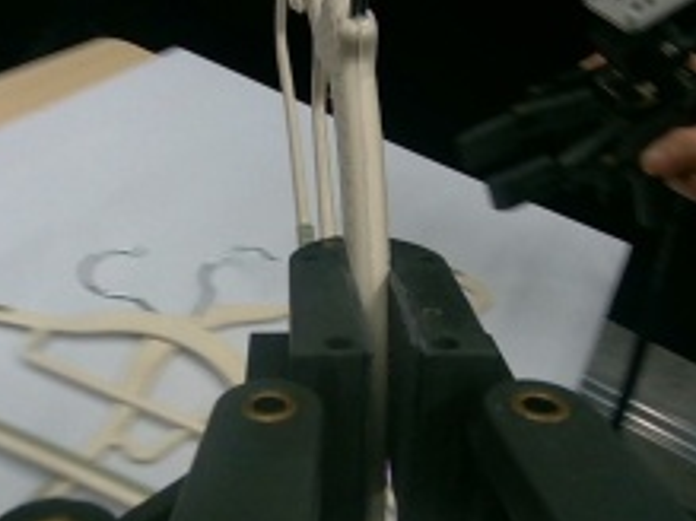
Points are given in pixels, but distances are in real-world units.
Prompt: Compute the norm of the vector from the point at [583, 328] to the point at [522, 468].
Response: 49.9 cm

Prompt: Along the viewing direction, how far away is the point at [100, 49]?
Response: 74.0 cm

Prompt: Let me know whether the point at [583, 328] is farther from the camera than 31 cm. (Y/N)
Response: Y

